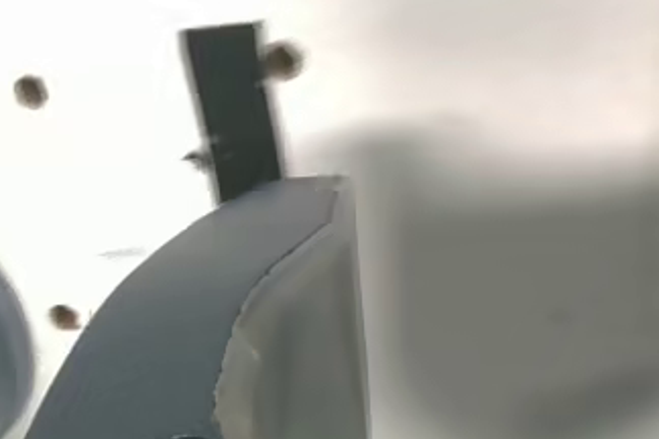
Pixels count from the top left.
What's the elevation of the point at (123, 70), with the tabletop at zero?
It's 0.0 cm up.
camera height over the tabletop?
The camera is at 18.6 cm.
